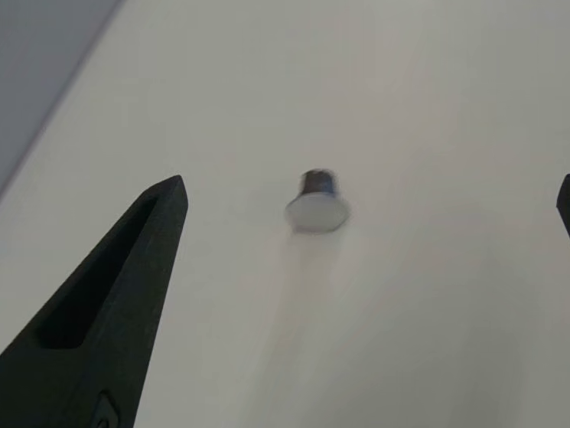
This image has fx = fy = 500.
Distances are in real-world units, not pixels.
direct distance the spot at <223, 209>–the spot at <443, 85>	17.6 cm
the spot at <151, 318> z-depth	10.1 cm
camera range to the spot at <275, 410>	27.6 cm
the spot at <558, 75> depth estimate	33.3 cm
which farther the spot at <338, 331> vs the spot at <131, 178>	the spot at <131, 178>
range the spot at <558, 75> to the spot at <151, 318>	34.4 cm
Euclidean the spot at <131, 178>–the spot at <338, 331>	16.9 cm
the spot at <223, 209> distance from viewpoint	32.3 cm
